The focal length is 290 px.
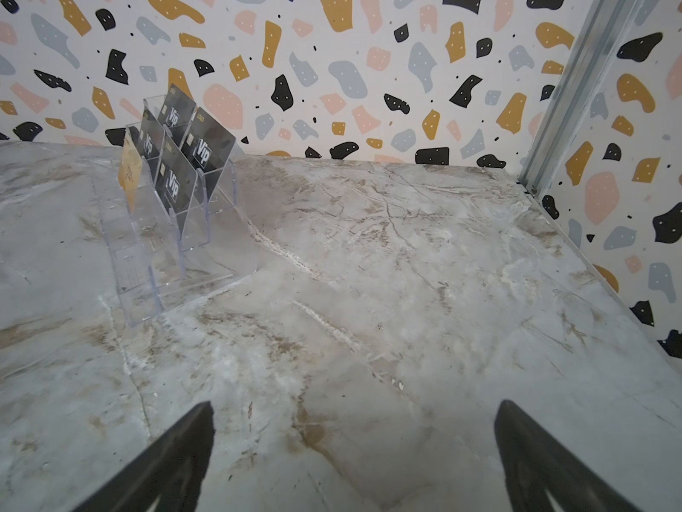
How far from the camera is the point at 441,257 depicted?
0.959 feet

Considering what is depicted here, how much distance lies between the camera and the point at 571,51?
1.229ft

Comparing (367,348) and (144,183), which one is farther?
(144,183)

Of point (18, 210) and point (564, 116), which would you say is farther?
point (564, 116)

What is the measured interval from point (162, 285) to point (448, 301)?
0.250m

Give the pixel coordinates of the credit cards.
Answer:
(187, 149)

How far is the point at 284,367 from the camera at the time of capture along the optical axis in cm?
20.4

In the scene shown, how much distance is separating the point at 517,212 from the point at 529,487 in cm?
35.2

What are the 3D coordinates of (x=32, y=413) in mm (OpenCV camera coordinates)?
(-183, 88, 182)

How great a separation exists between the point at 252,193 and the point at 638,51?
1.599 ft

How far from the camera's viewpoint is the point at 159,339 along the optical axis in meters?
0.219

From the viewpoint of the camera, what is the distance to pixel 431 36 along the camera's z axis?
1.242 ft

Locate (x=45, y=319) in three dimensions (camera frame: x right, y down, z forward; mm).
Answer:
(-223, 45, 230)

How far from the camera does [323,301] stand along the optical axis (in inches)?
9.73

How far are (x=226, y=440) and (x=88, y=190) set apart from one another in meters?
0.354

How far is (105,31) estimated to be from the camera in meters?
0.400

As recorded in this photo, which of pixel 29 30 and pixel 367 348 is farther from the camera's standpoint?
pixel 29 30

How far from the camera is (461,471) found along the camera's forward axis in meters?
0.160

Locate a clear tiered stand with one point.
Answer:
(164, 248)
